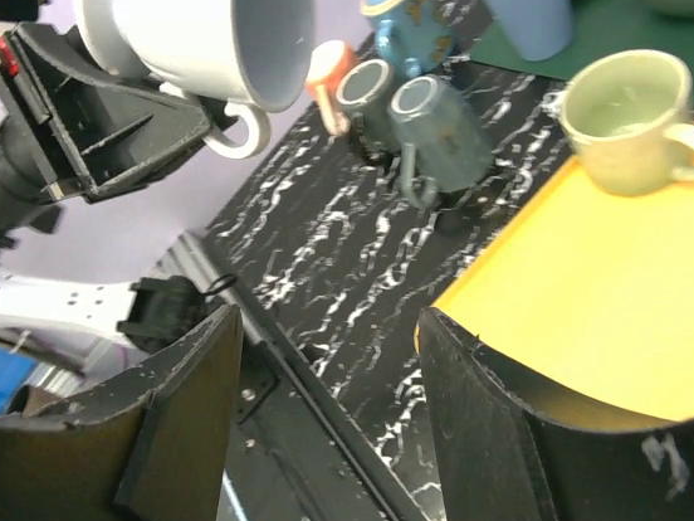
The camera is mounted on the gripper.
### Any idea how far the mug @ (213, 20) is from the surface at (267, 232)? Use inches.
roughly 20 inches

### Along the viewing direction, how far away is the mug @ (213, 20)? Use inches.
Roughly 8 inches.

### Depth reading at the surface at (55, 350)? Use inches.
32 inches.

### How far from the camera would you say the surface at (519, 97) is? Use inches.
22 inches.

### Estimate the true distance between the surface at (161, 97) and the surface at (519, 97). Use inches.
They're about 17 inches apart.

